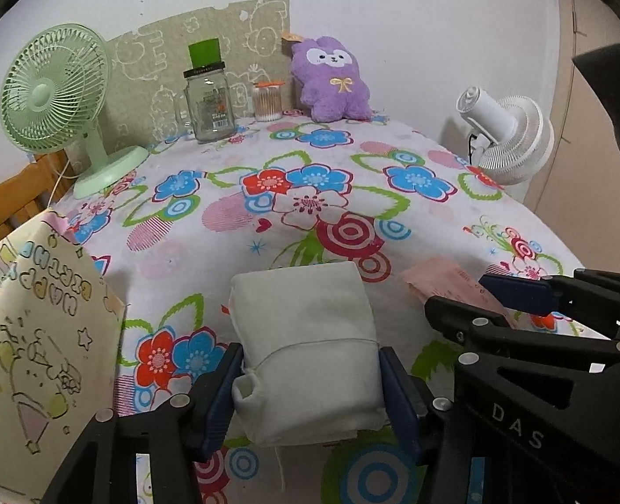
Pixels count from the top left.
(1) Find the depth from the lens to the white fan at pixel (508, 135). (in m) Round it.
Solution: about 0.51 m
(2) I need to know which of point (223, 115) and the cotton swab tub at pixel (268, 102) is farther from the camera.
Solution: the cotton swab tub at pixel (268, 102)
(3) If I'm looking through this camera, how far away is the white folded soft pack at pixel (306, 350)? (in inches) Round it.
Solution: about 4 in
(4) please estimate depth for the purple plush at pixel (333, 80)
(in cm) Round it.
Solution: about 42 cm
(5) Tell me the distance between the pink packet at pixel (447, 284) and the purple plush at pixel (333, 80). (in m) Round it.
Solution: about 0.44 m
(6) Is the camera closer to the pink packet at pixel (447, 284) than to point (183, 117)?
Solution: yes
